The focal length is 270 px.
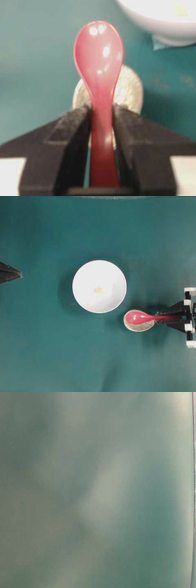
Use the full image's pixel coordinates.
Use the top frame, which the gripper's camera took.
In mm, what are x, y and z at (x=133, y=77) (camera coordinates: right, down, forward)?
(32, -19, 243)

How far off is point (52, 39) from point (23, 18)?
6.6 centimetres

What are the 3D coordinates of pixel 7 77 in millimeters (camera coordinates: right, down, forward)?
(-104, -24, 311)

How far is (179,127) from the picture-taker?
0.796 ft

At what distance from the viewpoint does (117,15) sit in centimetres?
34.7

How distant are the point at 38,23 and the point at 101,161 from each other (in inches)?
10.38

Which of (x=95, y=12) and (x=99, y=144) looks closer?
(x=99, y=144)

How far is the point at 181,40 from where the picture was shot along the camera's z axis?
10.57 inches

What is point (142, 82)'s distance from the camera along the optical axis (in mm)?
278

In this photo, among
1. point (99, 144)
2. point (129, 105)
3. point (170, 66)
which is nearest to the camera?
point (99, 144)

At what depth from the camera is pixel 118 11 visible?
0.351m

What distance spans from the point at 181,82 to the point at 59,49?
150mm

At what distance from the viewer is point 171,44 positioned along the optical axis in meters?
0.291

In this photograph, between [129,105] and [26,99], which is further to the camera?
[26,99]

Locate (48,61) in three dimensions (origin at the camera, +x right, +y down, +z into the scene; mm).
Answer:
(-59, -43, 316)

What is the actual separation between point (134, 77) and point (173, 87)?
0.052 meters

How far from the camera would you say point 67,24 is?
351 millimetres

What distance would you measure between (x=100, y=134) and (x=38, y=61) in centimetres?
18.9

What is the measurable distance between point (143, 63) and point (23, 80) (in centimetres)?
13.7

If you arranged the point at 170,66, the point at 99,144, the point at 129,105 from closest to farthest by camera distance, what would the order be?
the point at 99,144, the point at 129,105, the point at 170,66

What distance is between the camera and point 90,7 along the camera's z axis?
1.195 feet

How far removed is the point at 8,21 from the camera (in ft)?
1.224

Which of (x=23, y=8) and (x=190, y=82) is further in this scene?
(x=23, y=8)
